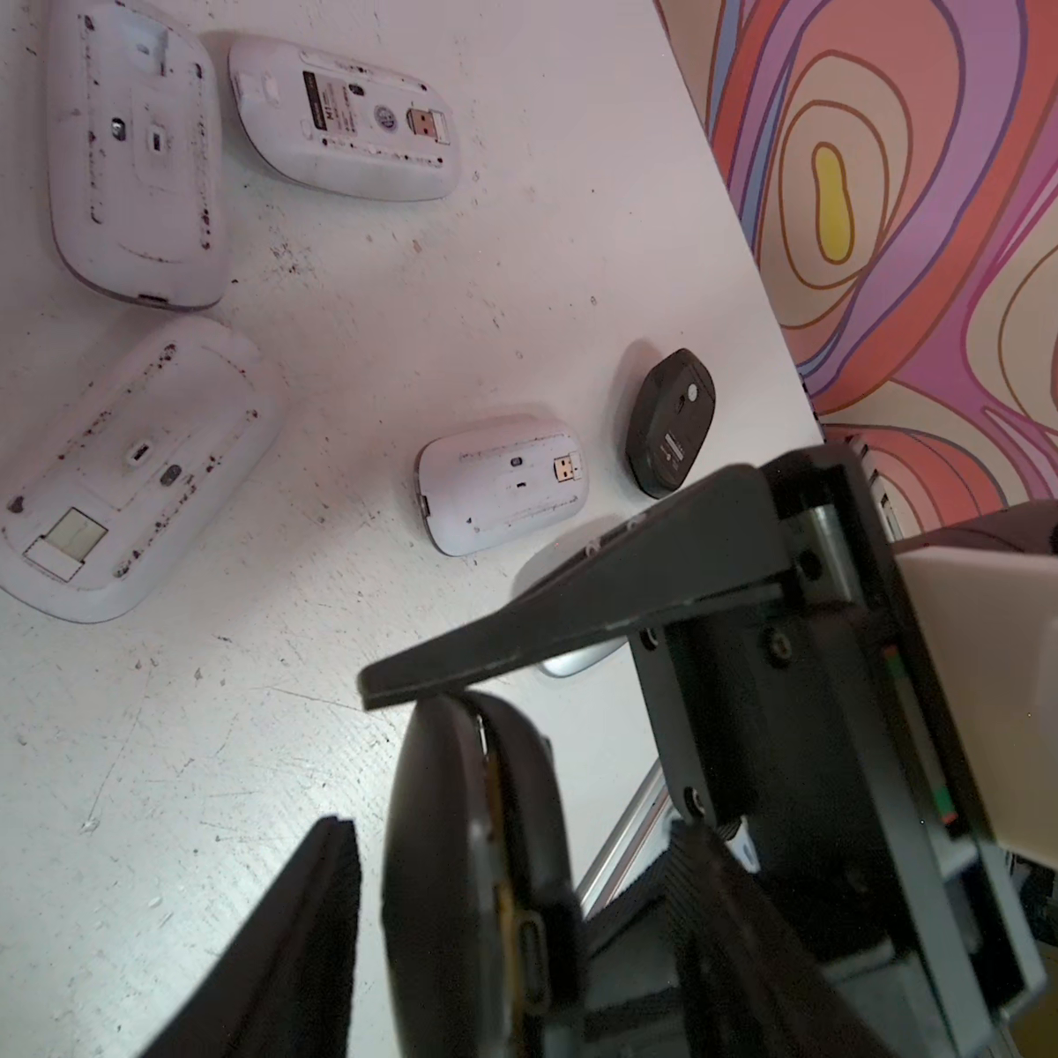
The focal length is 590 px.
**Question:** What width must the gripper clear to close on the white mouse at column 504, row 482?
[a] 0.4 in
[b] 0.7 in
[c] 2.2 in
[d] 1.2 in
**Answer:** [c]

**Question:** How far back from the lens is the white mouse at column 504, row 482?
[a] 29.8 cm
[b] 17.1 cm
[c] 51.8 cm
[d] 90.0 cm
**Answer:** [a]

